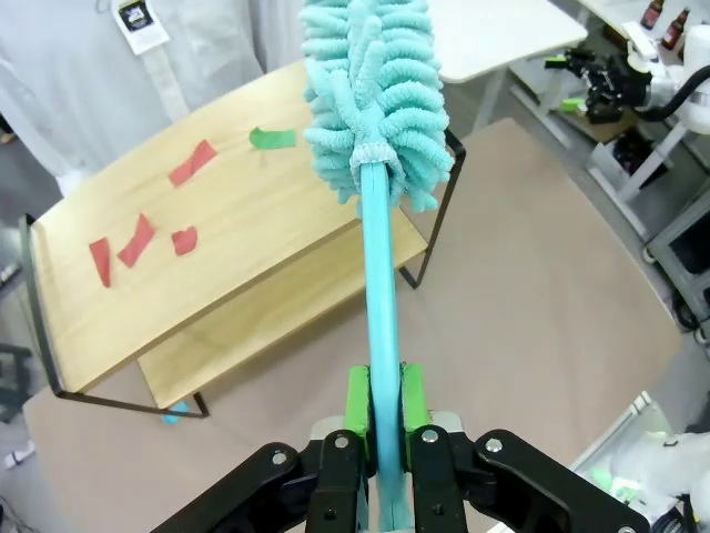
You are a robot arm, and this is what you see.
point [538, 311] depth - 0.640 meters
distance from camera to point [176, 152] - 0.349 meters
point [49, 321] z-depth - 0.289 meters
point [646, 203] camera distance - 1.767 meters
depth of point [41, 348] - 0.264 meters
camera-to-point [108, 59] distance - 0.389 meters
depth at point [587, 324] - 0.629 meters
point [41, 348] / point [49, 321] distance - 0.034 meters
